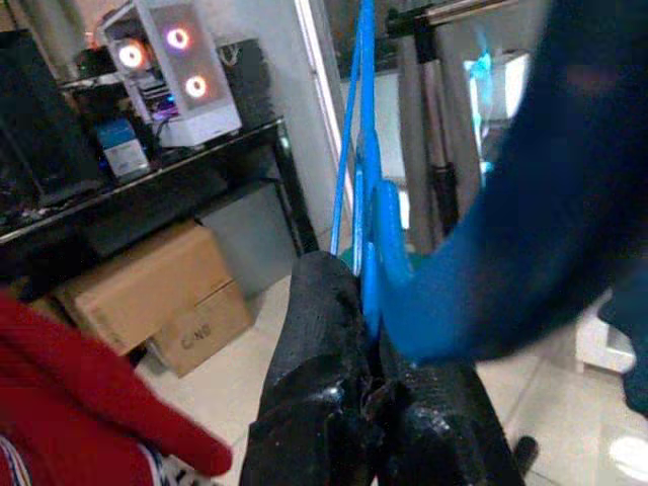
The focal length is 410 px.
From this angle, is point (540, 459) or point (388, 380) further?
point (540, 459)

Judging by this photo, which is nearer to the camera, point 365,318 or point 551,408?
point 365,318

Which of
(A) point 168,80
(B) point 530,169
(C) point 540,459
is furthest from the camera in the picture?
(A) point 168,80

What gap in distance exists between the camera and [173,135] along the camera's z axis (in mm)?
1310

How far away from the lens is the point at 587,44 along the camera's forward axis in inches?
1.97

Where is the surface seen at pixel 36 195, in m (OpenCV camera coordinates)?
(-0.746, -0.108, 1.052)

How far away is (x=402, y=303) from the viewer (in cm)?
6.4

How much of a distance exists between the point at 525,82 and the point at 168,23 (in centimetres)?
132.9

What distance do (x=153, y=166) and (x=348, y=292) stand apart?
1302mm

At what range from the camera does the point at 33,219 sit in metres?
1.047

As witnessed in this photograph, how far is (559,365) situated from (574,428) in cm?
17.2

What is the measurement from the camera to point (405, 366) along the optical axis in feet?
0.217

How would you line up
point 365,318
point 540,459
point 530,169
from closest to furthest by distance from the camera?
point 530,169 → point 365,318 → point 540,459

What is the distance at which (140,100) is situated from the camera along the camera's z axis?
141.2 centimetres

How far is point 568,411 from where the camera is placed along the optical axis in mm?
935

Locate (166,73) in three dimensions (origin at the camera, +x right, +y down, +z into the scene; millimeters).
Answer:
(-458, -472, 1171)

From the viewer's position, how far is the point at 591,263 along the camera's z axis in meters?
0.055

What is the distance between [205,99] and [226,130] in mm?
110

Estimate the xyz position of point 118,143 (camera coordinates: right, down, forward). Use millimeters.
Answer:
(-634, -289, 1247)

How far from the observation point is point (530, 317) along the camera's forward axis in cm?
5.6

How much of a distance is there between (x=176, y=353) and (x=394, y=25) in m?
1.193

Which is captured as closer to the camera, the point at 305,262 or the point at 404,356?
the point at 404,356

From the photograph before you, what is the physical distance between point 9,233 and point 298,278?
118.5 cm
